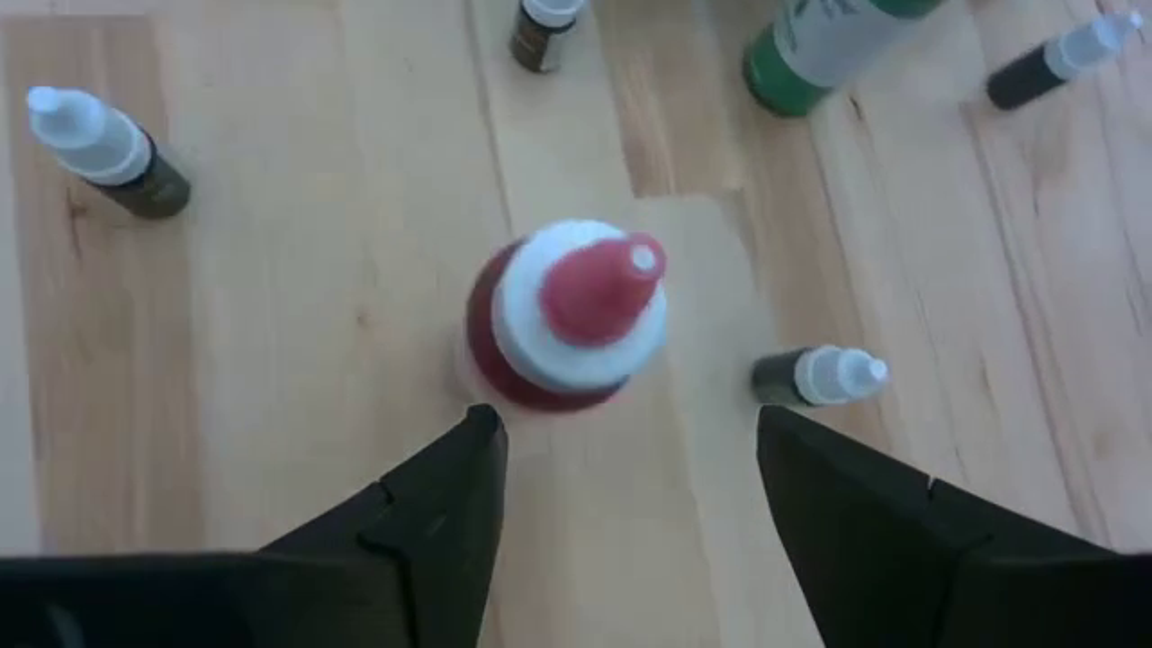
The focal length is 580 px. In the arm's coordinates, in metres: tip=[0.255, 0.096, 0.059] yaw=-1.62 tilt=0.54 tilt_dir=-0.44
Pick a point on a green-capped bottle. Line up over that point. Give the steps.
Green-capped bottle: pixel (830, 35)
Going straight down, the gripper lands at: (555, 419)
Gap right in the picture ≈ 0.078 m
Gap up in the picture ≈ 0.120 m
Picture right, in the arm's axes = (cos(yaw), sin(yaw)) = (cos(-1.62), sin(-1.62)) = (-0.049, -0.999)
Picture up, in the arm's axes = (-sin(yaw), cos(yaw)) = (0.999, -0.049)
Move = gap right * picture right + gap up * picture up = 0.078 * (-0.049, -0.999) + 0.120 * (0.999, -0.049) = (0.116, -0.084) m
New position = tip + move = (0.255, 0.096) + (0.116, -0.084) = (0.371, 0.012) m
Length of the move = sqrt(0.116^2 + (-0.084)^2) = 0.143 m
Already lined up (within 0.02 m)? 0.143 >= 0.02, so no
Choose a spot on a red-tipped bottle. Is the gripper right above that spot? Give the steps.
Red-tipped bottle: pixel (566, 303)
Going straight down, the gripper lands at: (555, 419)
Gap right in the picture ≈ -0.019 m
Gap up in the picture ≈ 0.018 m
Picture right, in the arm's axes = (cos(yaw), sin(yaw)) = (cos(-1.62), sin(-1.62)) = (-0.049, -0.999)
Picture up, in the arm's axes = (-sin(yaw), cos(yaw)) = (0.999, -0.049)
Move = gap right * picture right + gap up * picture up = -0.019 * (-0.049, -0.999) + 0.018 * (0.999, -0.049) = (0.019, 0.018) m
New position = tip + move = (0.255, 0.096) + (0.019, 0.018) = (0.274, 0.114) m
Length of the move = sqrt(0.019^2 + 0.018^2) = 0.026 m
Lined up (within 0.02 m)? 0.026 >= 0.02, so no
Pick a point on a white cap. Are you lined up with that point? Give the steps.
White cap: pixel (841, 377)
Going straight down, the gripper lands at: (555, 419)
Gap right in the picture ≈ 0.073 m
Gap up in the picture ≈ 0.013 m
Picture right, in the arm's axes = (cos(yaw), sin(yaw)) = (cos(-1.62), sin(-1.62)) = (-0.049, -0.999)
Picture up, in the arm's axes = (-sin(yaw), cos(yaw)) = (0.999, -0.049)
Move = gap right * picture right + gap up * picture up = 0.073 * (-0.049, -0.999) + 0.013 * (0.999, -0.049) = (0.009, -0.074) m
New position = tip + move = (0.255, 0.096) + (0.009, -0.074) = (0.264, 0.022) m
Length of the move = sqrt(0.009^2 + (-0.074)^2) = 0.075 m
Lined up (within 0.02 m)? 0.075 >= 0.02, so no
